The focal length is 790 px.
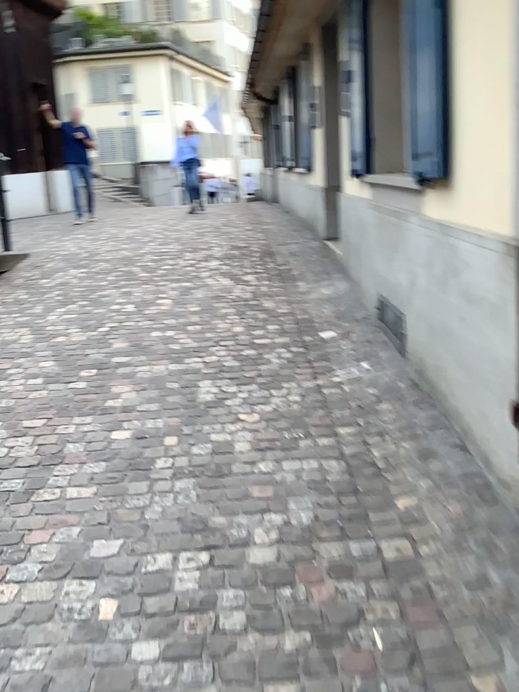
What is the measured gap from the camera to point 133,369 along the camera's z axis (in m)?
4.33

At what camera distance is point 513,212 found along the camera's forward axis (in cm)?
234

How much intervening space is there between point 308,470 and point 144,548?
2.46 ft

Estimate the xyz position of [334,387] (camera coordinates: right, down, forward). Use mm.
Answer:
(373, 206, 3901)

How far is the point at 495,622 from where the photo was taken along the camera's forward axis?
2079mm

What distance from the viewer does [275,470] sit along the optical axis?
306 centimetres

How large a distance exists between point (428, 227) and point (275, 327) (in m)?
1.81

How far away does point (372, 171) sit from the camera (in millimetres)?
4633

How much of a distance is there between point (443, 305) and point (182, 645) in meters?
1.70

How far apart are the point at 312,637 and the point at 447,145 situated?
1.84 metres

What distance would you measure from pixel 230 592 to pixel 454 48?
78.7 inches

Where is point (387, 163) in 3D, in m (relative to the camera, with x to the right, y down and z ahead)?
(0.70, -1.00, 4.26)

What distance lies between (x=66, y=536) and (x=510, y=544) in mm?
1423

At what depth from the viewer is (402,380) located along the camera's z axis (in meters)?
3.91

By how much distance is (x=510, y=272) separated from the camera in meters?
2.38

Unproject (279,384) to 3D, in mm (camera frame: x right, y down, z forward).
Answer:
(100, 191, 3994)

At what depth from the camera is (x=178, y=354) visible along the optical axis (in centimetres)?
455

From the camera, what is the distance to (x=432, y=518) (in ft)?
8.58
